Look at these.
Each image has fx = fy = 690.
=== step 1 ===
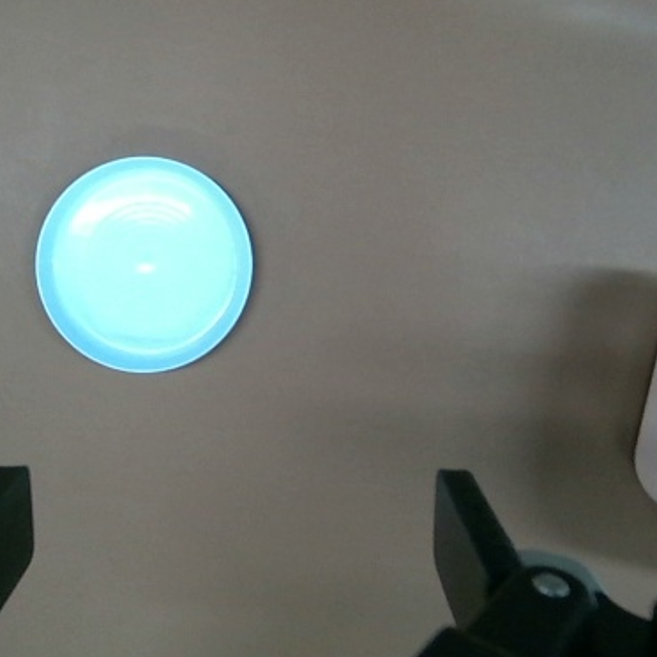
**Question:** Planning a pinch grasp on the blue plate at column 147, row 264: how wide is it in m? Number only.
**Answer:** 0.187

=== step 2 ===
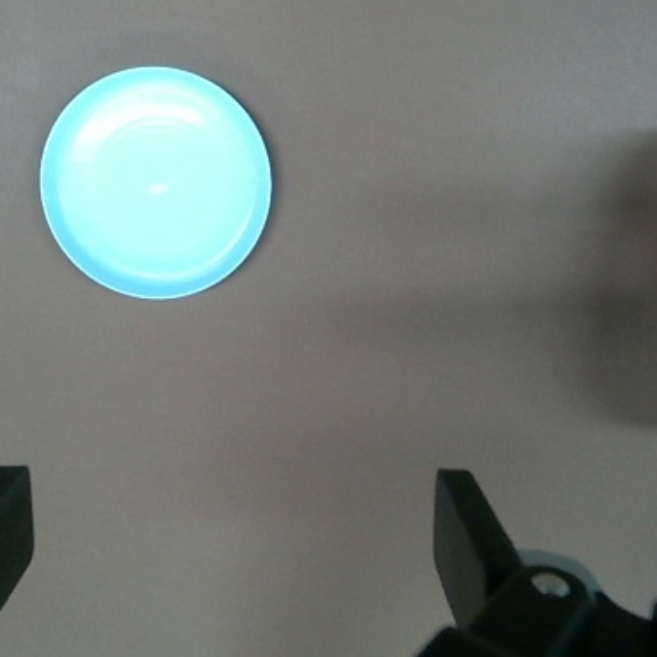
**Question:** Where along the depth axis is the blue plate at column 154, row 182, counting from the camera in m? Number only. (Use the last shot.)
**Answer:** 0.558

